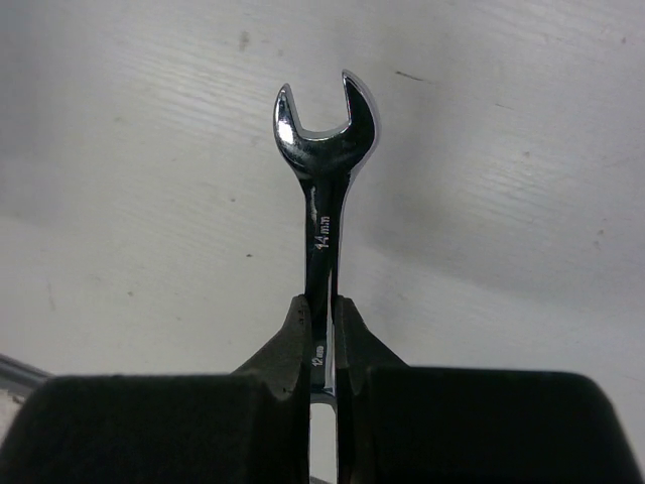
distance from camera to the spot at pixel [310, 220], in centimeters? 12.3
Give the depth of the spot at pixel [515, 187] relative to the camera. Report lengths in centimeters. 15.1
Find the distance between the spot at pixel [48, 228] and the spot at pixel [515, 187]. Report lengths in centimeters. 23.9
How distant is the spot at pixel [168, 317] from the spot at pixel [311, 313], in centimeters? 14.0
distance camera the spot at pixel [311, 313]
Report lengths in centimeters. 12.8
depth of the spot at pixel [48, 228]
Report lengths in centimeters. 22.0
How far do you reckon the spot at pixel [396, 284] is from the spot at pixel [310, 220], in centimeters? 7.7
Depth check: which is nearer the camera, the spot at pixel [396, 284] or the spot at pixel [208, 343]? spot at pixel [396, 284]
